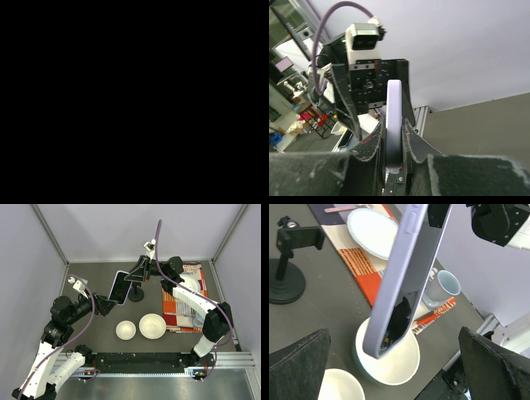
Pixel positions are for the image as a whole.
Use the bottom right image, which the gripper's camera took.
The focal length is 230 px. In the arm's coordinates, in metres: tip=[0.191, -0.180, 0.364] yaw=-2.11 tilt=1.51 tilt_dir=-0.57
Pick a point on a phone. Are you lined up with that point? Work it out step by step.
Phone: pixel (406, 264)
Going straight down, the gripper lands at: (387, 339)
Error right in the image ~ -0.013 m, ignoring height (the point only appears right of the landing spot because of the viewpoint)
Error up in the image ~ 0.024 m
Image right, in the arm's axes = (cos(yaw), sin(yaw)) = (cos(-2.11), sin(-2.11)) = (-0.513, -0.858)
Image up, in the arm's axes = (-sin(yaw), cos(yaw)) = (0.858, -0.513)
Move = error right * image right + error up * image up = -0.013 * (-0.513, -0.858) + 0.024 * (0.858, -0.513) = (0.027, -0.001) m
New position = tip + move = (0.191, -0.180) + (0.027, -0.001) = (0.218, -0.181) m
Length of the move = sqrt(0.027**2 + (-0.001)**2) = 0.027 m
Lined up (within 0.02 m)? 0.027 >= 0.02, so no
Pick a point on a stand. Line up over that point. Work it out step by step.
Stand: pixel (279, 270)
Going straight down, the gripper lands at: (387, 339)
Error right in the image ~ -0.108 m
Error up in the image ~ 0.251 m
Image right, in the arm's axes = (cos(yaw), sin(yaw)) = (cos(-2.11), sin(-2.11)) = (-0.513, -0.858)
Image up, in the arm's axes = (-sin(yaw), cos(yaw)) = (0.858, -0.513)
Move = error right * image right + error up * image up = -0.108 * (-0.513, -0.858) + 0.251 * (0.858, -0.513) = (0.271, -0.036) m
New position = tip + move = (0.191, -0.180) + (0.271, -0.036) = (0.462, -0.216) m
Length of the move = sqrt(0.271**2 + (-0.036)**2) = 0.273 m
Lined up before moving (within 0.02 m)? 0.273 >= 0.02, so no
